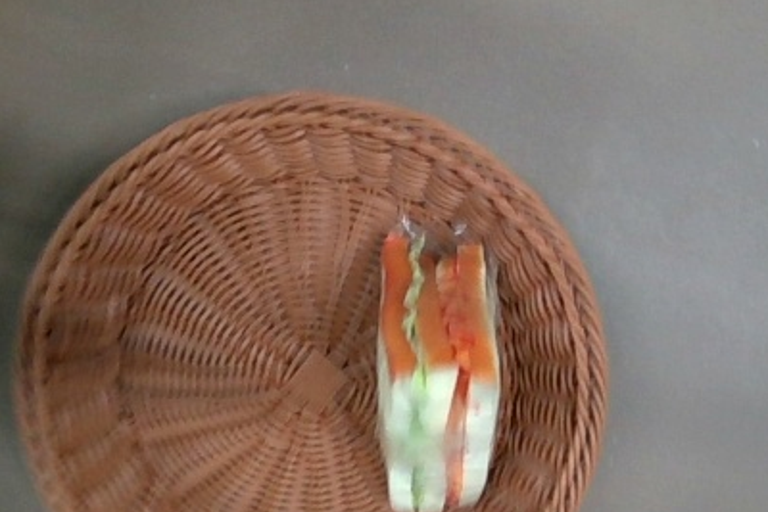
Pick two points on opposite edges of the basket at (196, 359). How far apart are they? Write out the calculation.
Actual size ~ 28.9 cm
Edge pixels: (20, 343), (603, 416)
Size in pixels = sqrt((603 - 20)**2 + (416 - 343)**2) = 588 px
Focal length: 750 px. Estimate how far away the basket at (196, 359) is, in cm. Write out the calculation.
Depth = focal length * actual size / size in pixels = 750 * 28.9 / 588 = 36.9 cm
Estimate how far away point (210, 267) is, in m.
0.39
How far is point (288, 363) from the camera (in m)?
0.40
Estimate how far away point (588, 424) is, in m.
0.37
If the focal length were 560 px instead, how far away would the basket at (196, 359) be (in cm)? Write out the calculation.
Depth = focal length * actual size / size in pixels = 560 * 28.9 / 588 = 27.5 cm
